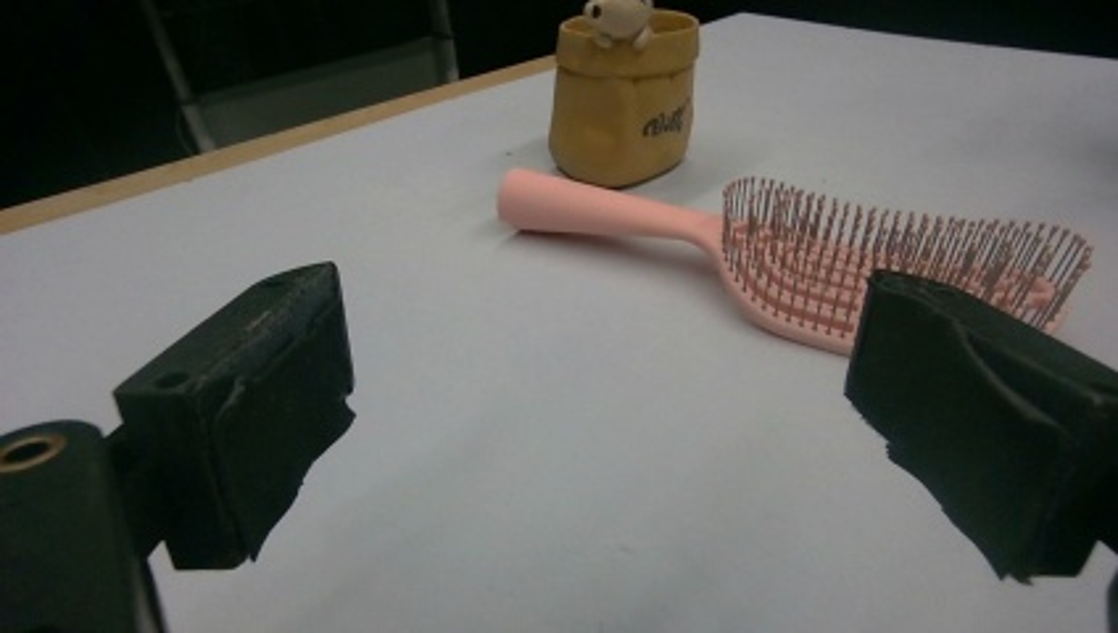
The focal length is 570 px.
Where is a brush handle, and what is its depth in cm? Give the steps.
Pixel: (544, 204)
Opposite edges: (499, 193), (709, 242)
Size in the image = sqrt((709 - 499)^2 + (242 - 193)^2) = 216 px
Real size ≈ 10.2 cm
Depth = focal length * real size / size in the image = 570 * 10.2 / 216 = 26.9 cm
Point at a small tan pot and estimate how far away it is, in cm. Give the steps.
Pixel: (623, 112)
Opposite edges: (556, 91), (692, 103)
Size in the image = sqrt((692 - 556)^2 + (103 - 91)^2) = 137 px
Real size ≈ 7.7 cm
Depth = focal length * real size / size in the image = 570 * 7.7 / 137 = 32.0 cm
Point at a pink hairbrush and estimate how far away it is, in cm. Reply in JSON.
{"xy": [797, 243], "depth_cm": 24.6}
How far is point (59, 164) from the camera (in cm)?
131.0
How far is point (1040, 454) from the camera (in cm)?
6.2
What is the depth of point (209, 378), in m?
0.06
